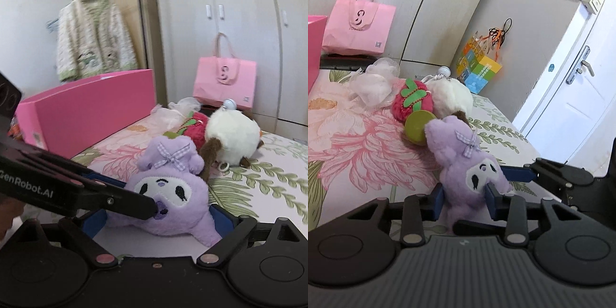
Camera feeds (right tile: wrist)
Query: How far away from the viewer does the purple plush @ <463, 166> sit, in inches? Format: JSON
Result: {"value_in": 6.1}
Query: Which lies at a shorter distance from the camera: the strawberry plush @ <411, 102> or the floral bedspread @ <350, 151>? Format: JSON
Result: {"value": "floral bedspread"}
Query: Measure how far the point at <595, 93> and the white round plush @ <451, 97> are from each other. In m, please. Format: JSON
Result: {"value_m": 1.051}
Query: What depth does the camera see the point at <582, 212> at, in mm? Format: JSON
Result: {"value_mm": 120}
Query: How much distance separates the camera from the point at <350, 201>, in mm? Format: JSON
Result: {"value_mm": 121}
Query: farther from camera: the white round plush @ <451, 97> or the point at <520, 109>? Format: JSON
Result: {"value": "point at <520, 109>"}
